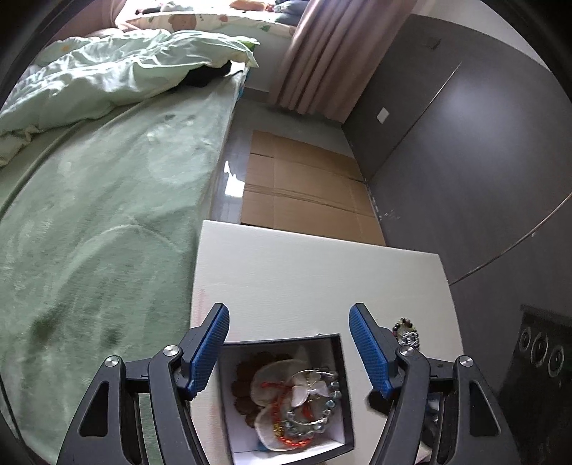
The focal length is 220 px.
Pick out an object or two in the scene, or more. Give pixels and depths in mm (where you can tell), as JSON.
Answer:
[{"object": "jewelry box", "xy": [286, 393], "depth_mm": 152}, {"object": "clear-bead bracelet", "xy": [324, 408]}, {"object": "red beaded string", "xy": [277, 411]}, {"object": "pale pouch", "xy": [266, 379], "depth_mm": 156}]

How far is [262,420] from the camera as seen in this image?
141mm

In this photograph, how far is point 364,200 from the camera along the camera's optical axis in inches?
43.41

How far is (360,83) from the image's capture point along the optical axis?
1.111m

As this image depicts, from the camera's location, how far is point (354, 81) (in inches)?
43.49

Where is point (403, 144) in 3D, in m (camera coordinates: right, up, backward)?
(0.569, 0.516, -0.891)

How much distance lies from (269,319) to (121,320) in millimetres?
152

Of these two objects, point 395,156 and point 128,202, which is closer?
point 128,202

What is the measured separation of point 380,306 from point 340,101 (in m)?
1.488

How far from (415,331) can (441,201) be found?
664mm

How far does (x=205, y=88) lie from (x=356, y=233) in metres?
0.820

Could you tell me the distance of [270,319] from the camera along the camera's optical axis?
0.216 meters

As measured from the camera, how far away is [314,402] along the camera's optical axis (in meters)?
0.151

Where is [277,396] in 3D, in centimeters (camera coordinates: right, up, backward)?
(-0.8, -12.0, -15.0)

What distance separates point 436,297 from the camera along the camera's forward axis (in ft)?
1.040

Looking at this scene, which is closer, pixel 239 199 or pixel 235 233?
pixel 235 233

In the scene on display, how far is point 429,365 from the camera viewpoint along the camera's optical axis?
0.062m

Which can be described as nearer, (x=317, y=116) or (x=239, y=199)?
(x=239, y=199)
